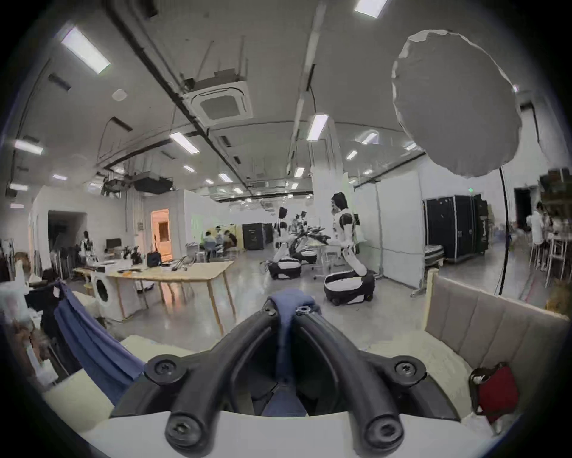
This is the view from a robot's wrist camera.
In this picture, how far from the camera is the spot at pixel (231,111)?
A: 2.46 metres B: 7.00 metres C: 11.81 metres D: 4.15 metres
Answer:
A
Can you tell how far the spot at pixel (242,197) is from the camera?
A: 4.15 metres B: 8.14 metres
Answer:
B
I'd like to know which is nearer the camera: the spot at pixel (421,236) or the spot at pixel (273,94).
A: the spot at pixel (421,236) B: the spot at pixel (273,94)
Answer:
A
The spot at pixel (326,183) and the spot at pixel (325,93): which of them is farther from the lens?
A: the spot at pixel (326,183) B: the spot at pixel (325,93)
Answer:
A
How far back from the lens is the spot at pixel (401,213)?
A: 2.23 metres B: 1.42 metres
Answer:
A
Using depth, how far is the spot at pixel (242,197) from the spot at pixel (421,236)?
A: 4.46 metres B: 13.16 metres C: 7.66 metres D: 2.60 metres
Answer:
C
